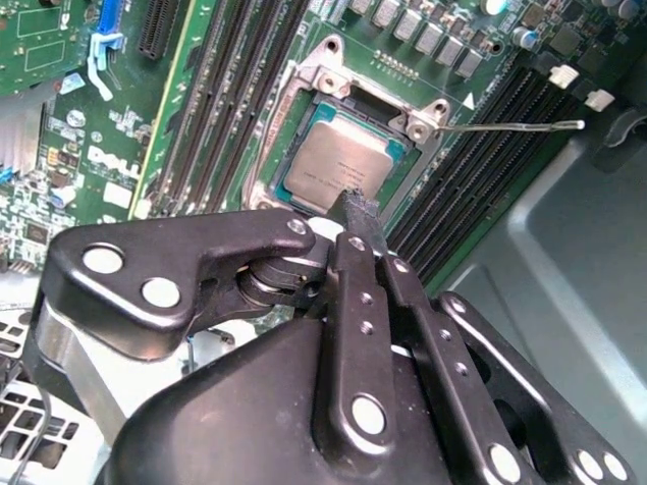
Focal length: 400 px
Camera-to-point at [569, 257] range?
A: 265 mm
B: 173 mm
C: 113 mm
B

depth from camera for the point at [572, 75]
A: 156 mm
B: 76 mm
A

What's the depth to the point at [68, 438]?
A: 152 mm
B: 237 mm
C: 371 mm
B

Need to know how much deeper the point at [218, 35] is than the point at [338, 387].
A: 52 mm
B: 101 mm
B

Quick one: depth of the point at [64, 388]?
A: 77 mm
B: 36 mm
A

Distance from the point at [64, 388] to the point at [68, 438]?
A: 209 mm
B: 327 mm
C: 134 mm
D: 510 mm
A

How far away from the viewer does the point at [78, 292] sit?
A: 37 mm
B: 63 mm
B

